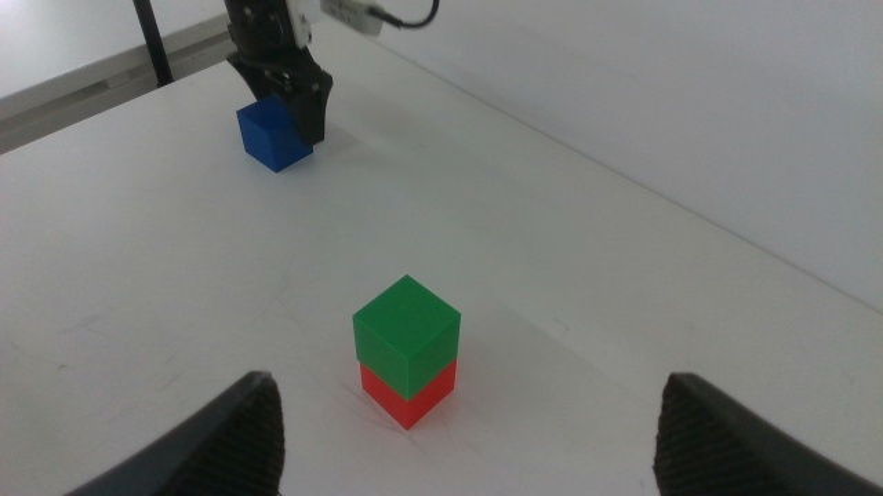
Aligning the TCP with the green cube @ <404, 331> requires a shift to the left.
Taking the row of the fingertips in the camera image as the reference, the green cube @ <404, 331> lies above it.
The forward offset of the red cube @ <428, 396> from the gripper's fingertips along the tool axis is 28.8 cm.
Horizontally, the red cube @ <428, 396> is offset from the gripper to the left.
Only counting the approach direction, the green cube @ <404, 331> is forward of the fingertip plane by 25.4 cm.
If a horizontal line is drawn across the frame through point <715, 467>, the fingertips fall above it.
